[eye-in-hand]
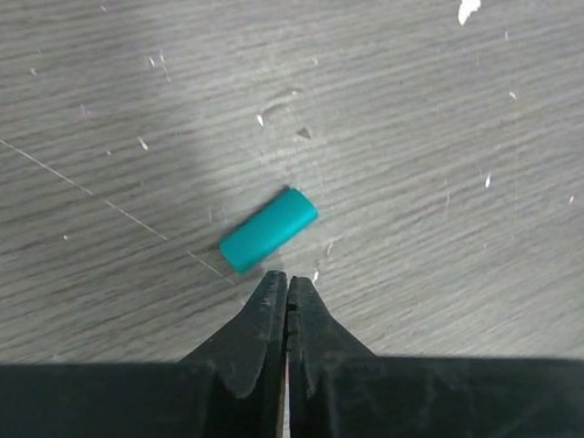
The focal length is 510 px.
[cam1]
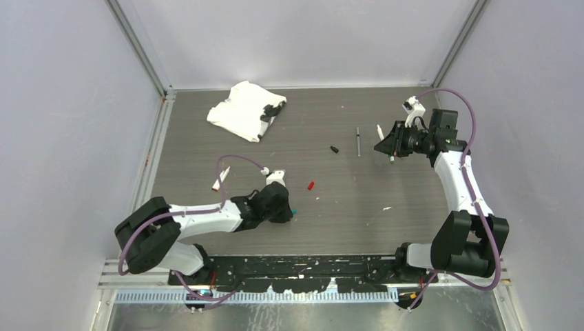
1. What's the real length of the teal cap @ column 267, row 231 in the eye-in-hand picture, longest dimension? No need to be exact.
approximately 0.03 m
